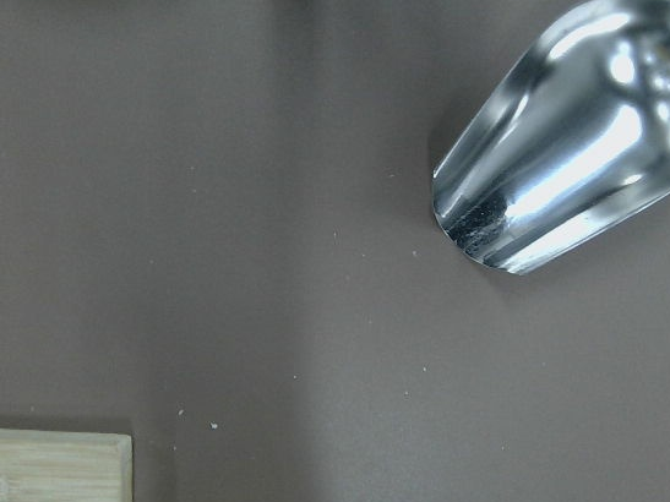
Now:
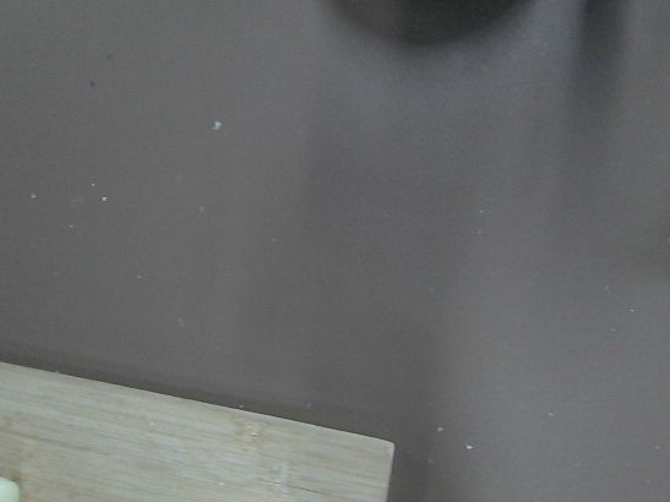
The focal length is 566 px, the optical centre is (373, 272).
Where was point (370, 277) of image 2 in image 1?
[77, 254]
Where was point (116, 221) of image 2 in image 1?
out of view
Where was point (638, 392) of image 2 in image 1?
[381, 339]
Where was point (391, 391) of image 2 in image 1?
[120, 378]
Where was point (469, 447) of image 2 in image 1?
[214, 426]
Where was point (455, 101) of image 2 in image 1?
[143, 43]
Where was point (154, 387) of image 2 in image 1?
out of view
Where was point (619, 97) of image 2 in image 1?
[320, 24]
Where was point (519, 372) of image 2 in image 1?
[257, 337]
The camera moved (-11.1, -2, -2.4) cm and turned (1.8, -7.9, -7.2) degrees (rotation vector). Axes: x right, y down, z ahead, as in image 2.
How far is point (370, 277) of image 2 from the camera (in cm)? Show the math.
Same point in image 1: (77, 254)
Lens distortion: small
With the camera's turn undone = (77, 254) rotated by (-1.8, 7.9, 7.2) degrees = (174, 242)
Parallax in x = 174 - 370 = -196 px
Pixels from centre = 174 - 373 = -199 px
Depth = (focal length * move right - pixels from centre * move ahead) / parallax = (566 * (-11.1) - (-199) * (-2.4)) / (-196) = (-6282.6 - 477.6) / (-196) = -6760.2 / (-196) = 34.5 cm
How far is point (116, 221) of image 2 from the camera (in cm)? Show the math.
Same point in image 1: out of view, so can't triangulate
Depth by eye ≈ 36.7 cm
